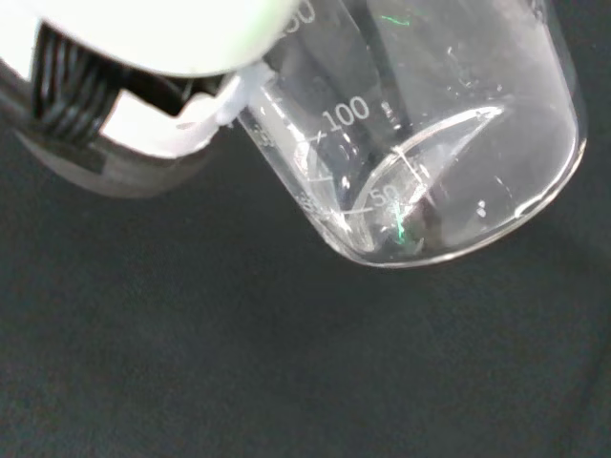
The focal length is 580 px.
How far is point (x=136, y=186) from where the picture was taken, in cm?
Approximately 12.4 centimeters.

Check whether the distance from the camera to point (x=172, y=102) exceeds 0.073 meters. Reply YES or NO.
YES.

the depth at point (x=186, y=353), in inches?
I'd estimate 8.8 inches.

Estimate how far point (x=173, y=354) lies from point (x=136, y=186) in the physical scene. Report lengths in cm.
11.4 centimeters or so.

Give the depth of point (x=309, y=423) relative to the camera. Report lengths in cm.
About 23.0 centimeters from the camera.

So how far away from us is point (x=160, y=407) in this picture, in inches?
I'd say 8.6 inches.

